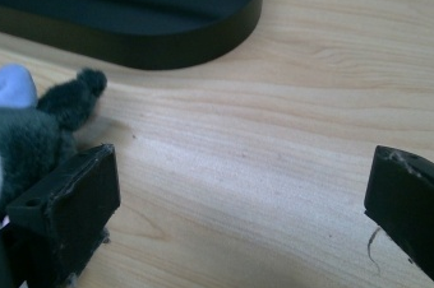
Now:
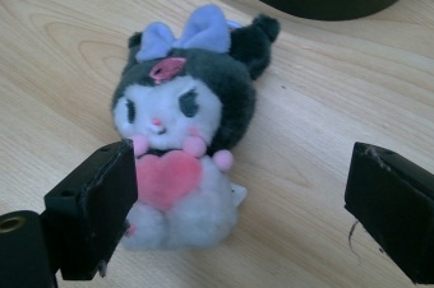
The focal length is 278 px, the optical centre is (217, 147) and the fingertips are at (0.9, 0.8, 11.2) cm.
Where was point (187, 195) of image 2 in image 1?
out of view
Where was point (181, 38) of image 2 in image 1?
out of view
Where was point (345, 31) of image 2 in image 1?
[194, 75]
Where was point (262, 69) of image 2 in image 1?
[85, 119]
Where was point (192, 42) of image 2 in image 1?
out of view
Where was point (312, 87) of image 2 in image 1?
[164, 131]
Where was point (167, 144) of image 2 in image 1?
out of view
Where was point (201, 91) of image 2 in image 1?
out of view
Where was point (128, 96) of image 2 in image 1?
out of view
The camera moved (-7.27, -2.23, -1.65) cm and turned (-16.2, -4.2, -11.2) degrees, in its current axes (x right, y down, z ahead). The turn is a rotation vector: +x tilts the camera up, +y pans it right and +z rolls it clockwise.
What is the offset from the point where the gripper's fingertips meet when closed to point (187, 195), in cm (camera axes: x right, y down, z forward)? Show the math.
In image 1: out of view, so can't triangulate
Depth by eye ≈ 11.1 cm
Right of the camera = (x - centre x) * depth / focal length = (187 - 217) * 11.1 / 278 = -1.2 cm
Down from the camera = (y - centre y) * depth / focal length = (195 - 147) * 11.1 / 278 = 1.9 cm
Offset = (right, down, depth) - fingertips = (-1.2, 1.9, 11.1) - (0.9, 0.8, 11.2) = (-2.1, 1.1, -0.1) cm
Between the fingers? maybe
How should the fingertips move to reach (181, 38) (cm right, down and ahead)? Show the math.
In image 1: out of view, so can't triangulate
Depth by eye ≈ 13.7 cm
Right of the camera = (x - centre x) * depth / focal length = (181 - 217) * 13.7 / 278 = -1.8 cm
Down from the camera = (y - centre y) * depth / focal length = (38 - 147) * 13.7 / 278 = -5.4 cm
Offset = (right, down, depth) - fingertips = (-1.8, -5.4, 13.7) - (0.9, 0.8, 11.2) = (-2.7, -6.2, 2.5) cm
Between the fingers? no
